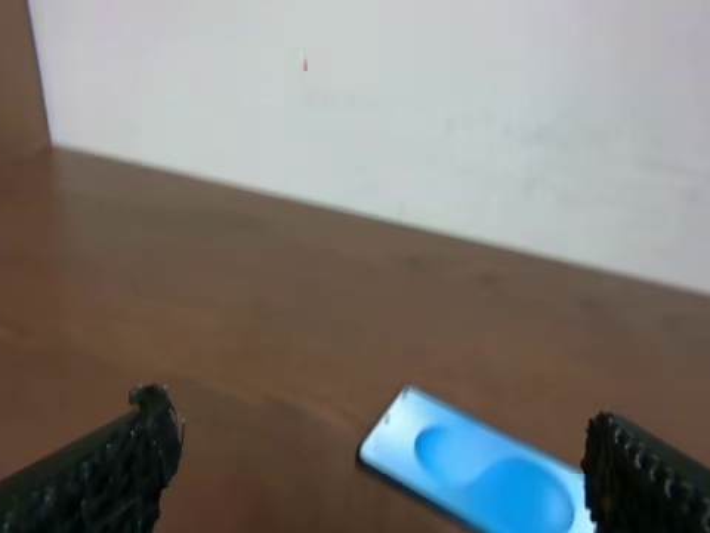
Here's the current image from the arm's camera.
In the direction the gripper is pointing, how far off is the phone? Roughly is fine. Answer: About 14 cm.
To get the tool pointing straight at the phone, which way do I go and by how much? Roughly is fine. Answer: Right by 7 cm / down by 18 cm.
